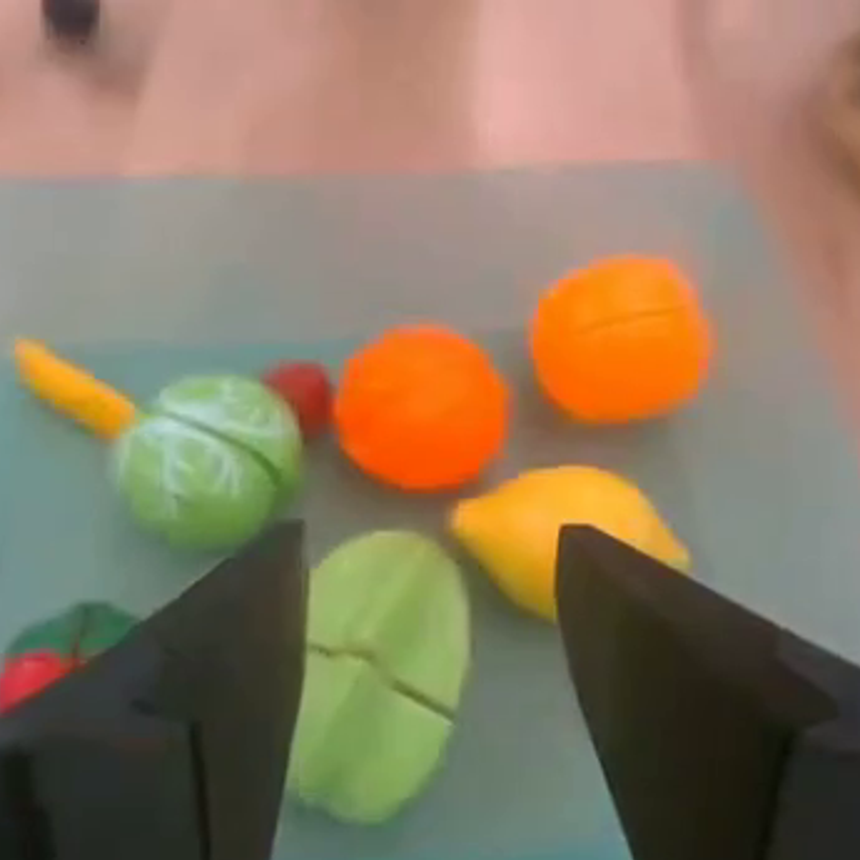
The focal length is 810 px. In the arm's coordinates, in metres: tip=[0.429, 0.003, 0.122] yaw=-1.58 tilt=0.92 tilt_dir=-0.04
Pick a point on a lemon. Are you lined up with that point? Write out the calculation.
Lemon: at (504, 522)
Going straight down, the gripper lands at: (387, 728)
Error right in the picture: about 0.034 m
Error up in the picture: about 0.057 m
Picture right, in the arm's axes = (cos(yaw), sin(yaw)) = (cos(-1.58), sin(-1.58)) = (-0.009, -1.000)
Picture up, in the arm's axes = (-sin(yaw), cos(yaw)) = (1.000, -0.009)
Move = error right * picture right + error up * picture up = 0.034 * (-0.009, -1.000) + 0.057 * (1.000, -0.009) = (0.057, -0.035) m
New position = tip + move = (0.429, 0.003) + (0.057, -0.035) = (0.486, -0.032) m
Distance to move = sqrt(0.057^2 + (-0.035)^2) = 0.067 m
Lined up (within 0.02 m)? 0.067 >= 0.02, so no
